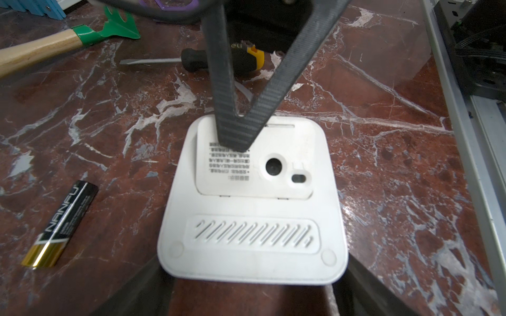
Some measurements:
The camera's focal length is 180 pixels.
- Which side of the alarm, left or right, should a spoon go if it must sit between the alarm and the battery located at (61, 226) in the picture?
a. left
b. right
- a.
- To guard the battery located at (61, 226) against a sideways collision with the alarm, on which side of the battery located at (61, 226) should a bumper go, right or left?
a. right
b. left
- a.
